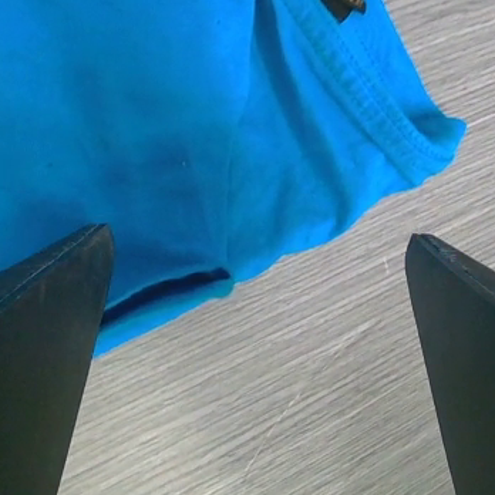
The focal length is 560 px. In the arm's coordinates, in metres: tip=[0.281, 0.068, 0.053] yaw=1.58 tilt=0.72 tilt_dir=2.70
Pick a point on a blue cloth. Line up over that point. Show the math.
Blue cloth: at (70, 33)
Spot straight below the gripper: (223, 216)
Offset right in the image ≈ -0.042 m
Offset up in the image ≈ 0.055 m
Image right, in the arm's axes = (cos(yaw), sin(yaw)) = (cos(1.58), sin(1.58)) = (-0.009, 1.000)
Image up, in the arm's axes = (-sin(yaw), cos(yaw)) = (-1.000, -0.009)
Move = offset right × image right + offset up × image up = -0.042 × (-0.009, 1.000) + 0.055 × (-1.000, -0.009) = (-0.055, -0.042) m
Target = tip + move = (0.281, 0.068) + (-0.055, -0.042) = (0.226, 0.026) m
Length of the move = √((-0.055)² + (-0.042)²) = 0.069 m
Lined up already (within 0.02 m)? 0.069 ≥ 0.02, so no
